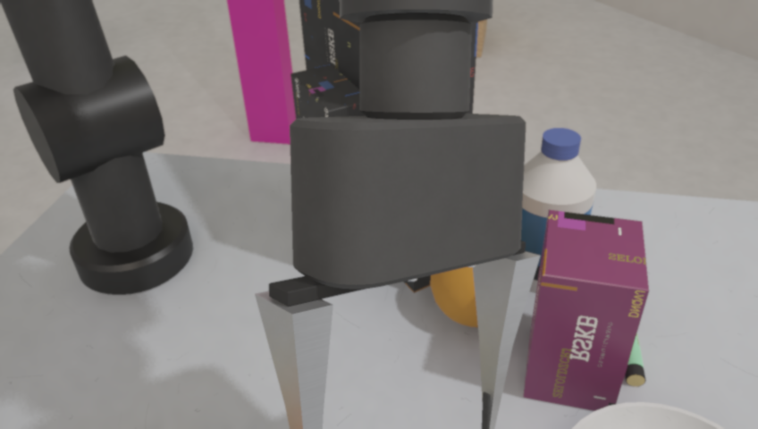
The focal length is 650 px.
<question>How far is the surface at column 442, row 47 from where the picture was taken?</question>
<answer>Approximately 25.1 cm</answer>
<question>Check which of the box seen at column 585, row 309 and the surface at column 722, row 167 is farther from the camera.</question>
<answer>The surface at column 722, row 167</answer>
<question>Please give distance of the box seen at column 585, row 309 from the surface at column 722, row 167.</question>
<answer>Approximately 221.5 cm</answer>
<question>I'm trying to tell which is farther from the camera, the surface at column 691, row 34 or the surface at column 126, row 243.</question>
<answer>The surface at column 691, row 34</answer>
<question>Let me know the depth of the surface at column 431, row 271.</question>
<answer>Approximately 26.1 cm</answer>
